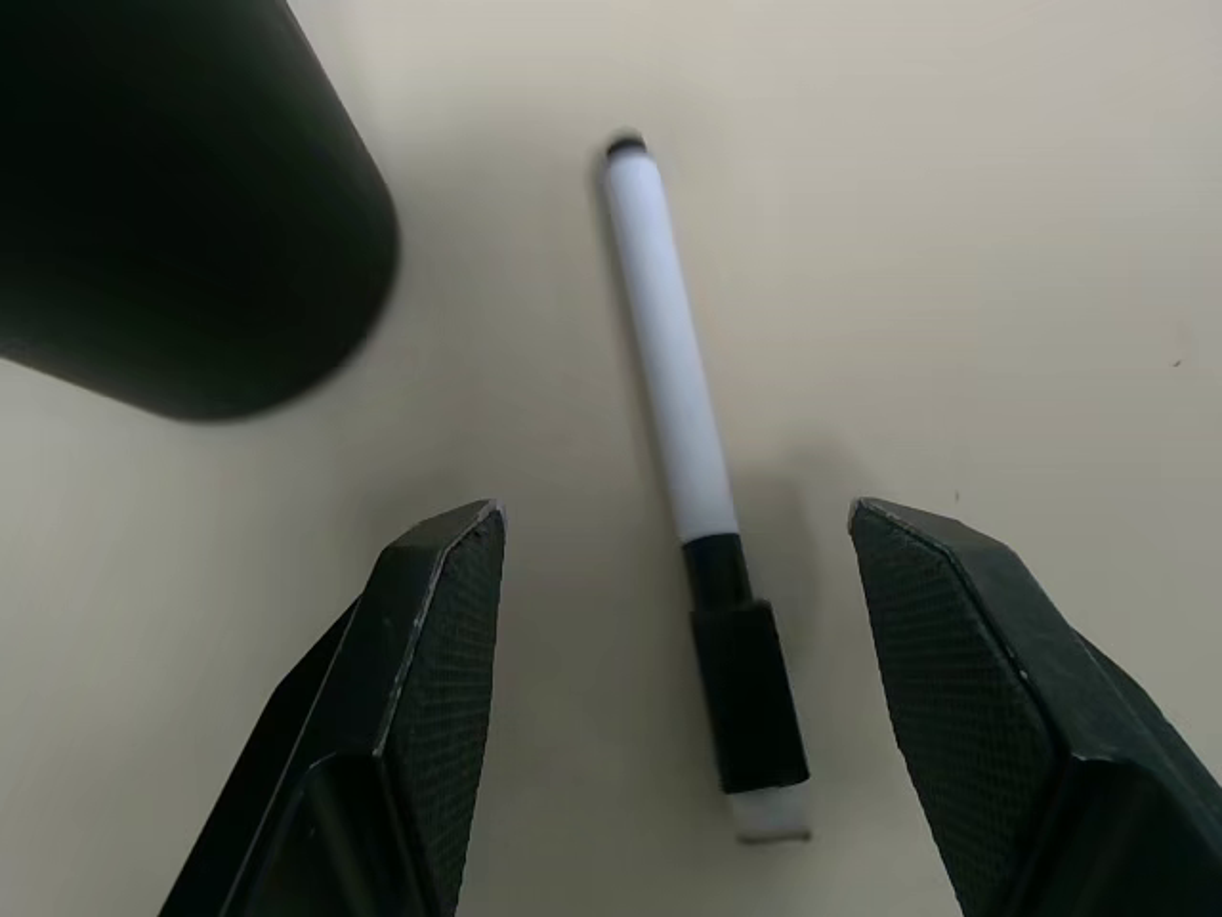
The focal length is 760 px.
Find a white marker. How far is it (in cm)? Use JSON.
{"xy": [760, 759], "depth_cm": 9.7}
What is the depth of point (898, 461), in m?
0.112
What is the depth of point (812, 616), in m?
0.106
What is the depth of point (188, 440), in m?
0.129
